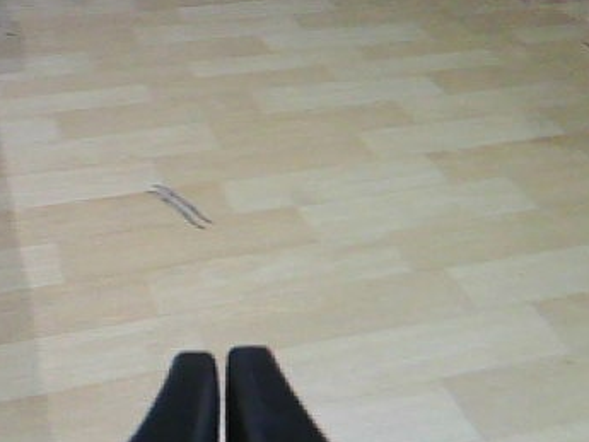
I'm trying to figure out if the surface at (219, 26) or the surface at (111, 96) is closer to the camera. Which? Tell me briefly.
Looks like the surface at (111, 96).

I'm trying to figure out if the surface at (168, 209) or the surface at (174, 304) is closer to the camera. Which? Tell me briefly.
Looks like the surface at (174, 304).

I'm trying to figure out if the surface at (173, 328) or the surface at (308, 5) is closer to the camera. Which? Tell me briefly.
Looks like the surface at (173, 328).

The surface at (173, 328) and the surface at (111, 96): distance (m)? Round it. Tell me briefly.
The distance is about 0.8 m.

